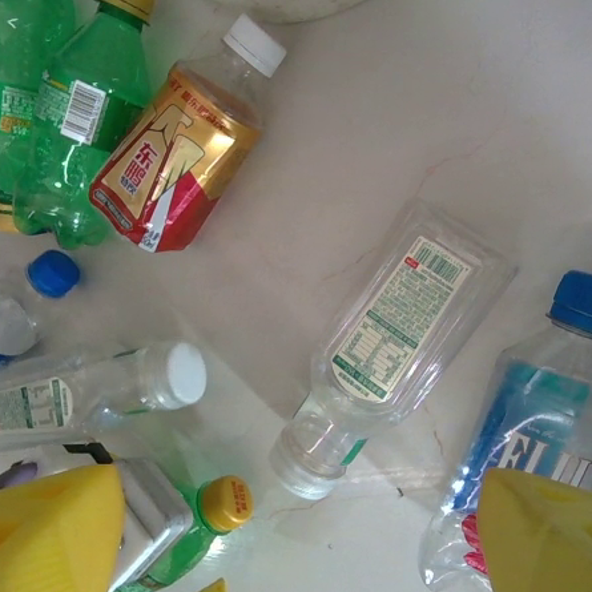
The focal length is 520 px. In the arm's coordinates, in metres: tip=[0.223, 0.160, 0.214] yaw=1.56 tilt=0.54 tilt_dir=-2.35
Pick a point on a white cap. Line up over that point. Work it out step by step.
White cap: at (245, 39)
Going straight down, the gripper lands at: (432, 354)
Offset right in the image ≈ -0.097 m
Offset up in the image ≈ 0.150 m
Image right, in the arm's axes = (cos(yaw), sin(yaw)) = (cos(1.56), sin(1.56)) = (0.011, 1.000)
Image up, in the arm's axes = (-sin(yaw), cos(yaw)) = (-1.000, 0.011)
Move = offset right * image right + offset up * image up = -0.097 * (0.011, 1.000) + 0.150 * (-1.000, 0.011) = (-0.151, -0.095) m
Goal = tip + move = (0.223, 0.160) + (-0.151, -0.095) = (0.072, 0.065) m
Length of the move = sqrt((-0.151)^2 + (-0.095)^2) = 0.178 m
Lined up to begin with (within 0.02 m)? 0.178 >= 0.02, so no
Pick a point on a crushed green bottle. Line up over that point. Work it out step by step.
Crushed green bottle: at (20, 25)
Going straight down, the gripper lands at: (432, 354)
Offset right in the image ≈ -0.248 m
Offset up in the image ≈ 0.179 m
Image right, in the arm's axes = (cos(yaw), sin(yaw)) = (cos(1.56), sin(1.56)) = (0.011, 1.000)
Image up, in the arm's axes = (-sin(yaw), cos(yaw)) = (-1.000, 0.011)
Move = offset right * image right + offset up * image up = -0.248 * (0.011, 1.000) + 0.179 * (-1.000, 0.011) = (-0.182, -0.246) m
Goal = tip + move = (0.223, 0.160) + (-0.182, -0.246) = (0.041, -0.086) m
Length of the move = sqrt((-0.182)^2 + (-0.246)^2) = 0.306 m
Lined up to begin with (within 0.02 m)? 0.306 >= 0.02, so no
